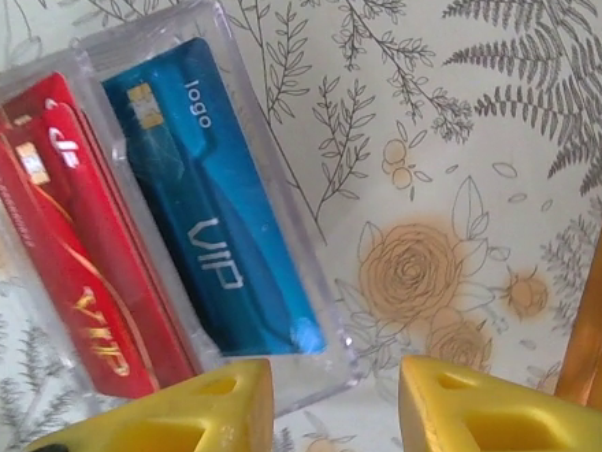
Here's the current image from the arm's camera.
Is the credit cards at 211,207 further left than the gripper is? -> yes
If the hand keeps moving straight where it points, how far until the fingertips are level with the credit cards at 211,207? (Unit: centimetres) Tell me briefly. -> 5.3 centimeters from the fingertips.
